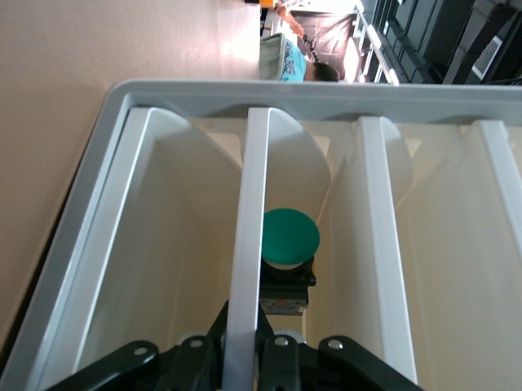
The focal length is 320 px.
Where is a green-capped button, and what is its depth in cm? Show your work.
Pixel: (290, 234)
Opposite edges: (290, 208), (290, 264)
Apparent size = 264 - 208 = 56 px
Actual size ≈ 3.4 cm
Depth = focal length · actual size / apparent size = 320 · 3.4 / 56 = 19.4 cm
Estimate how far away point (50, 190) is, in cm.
13.8
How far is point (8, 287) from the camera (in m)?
0.119
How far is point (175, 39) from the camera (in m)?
0.285
